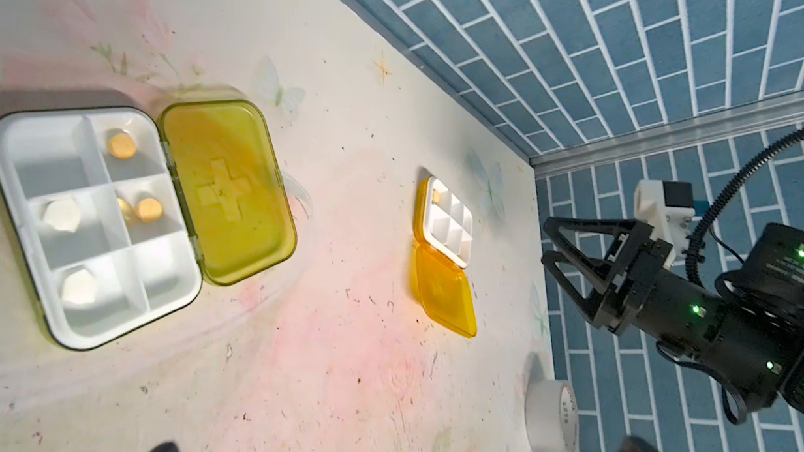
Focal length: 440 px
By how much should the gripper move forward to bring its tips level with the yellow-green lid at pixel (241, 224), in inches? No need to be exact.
About 7 inches
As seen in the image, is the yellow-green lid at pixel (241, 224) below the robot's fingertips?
No
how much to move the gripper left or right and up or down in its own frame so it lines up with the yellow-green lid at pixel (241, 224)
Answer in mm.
97 millimeters to the left, 49 millimeters down
